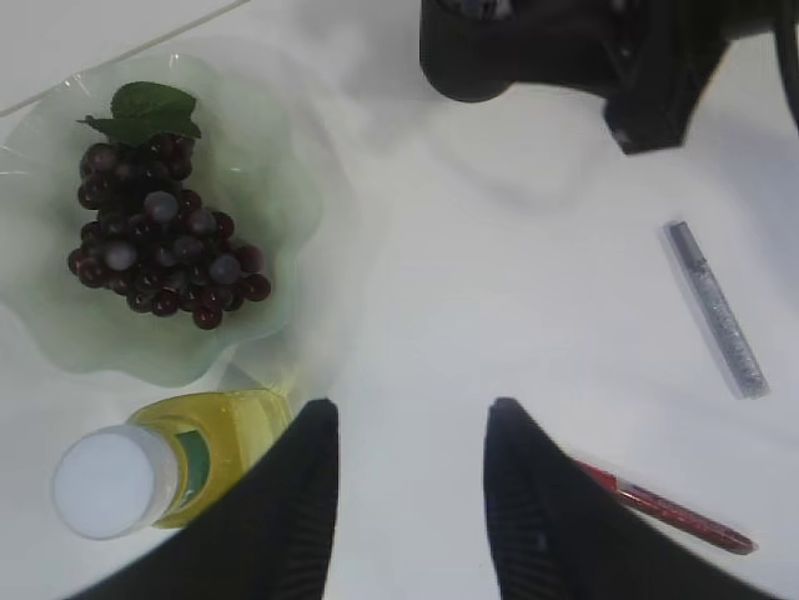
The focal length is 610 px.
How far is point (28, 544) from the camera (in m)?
0.418
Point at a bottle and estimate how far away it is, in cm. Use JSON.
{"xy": [156, 469], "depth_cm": 23.0}
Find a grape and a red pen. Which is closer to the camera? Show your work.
Grape: at (120, 253), depth ≈ 36.9 cm
Red pen: at (633, 496), depth ≈ 40.7 cm
Compare the depths: 36.9 < 40.7
Closer to the camera: grape
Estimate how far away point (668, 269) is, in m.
0.443
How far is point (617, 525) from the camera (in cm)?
7.7
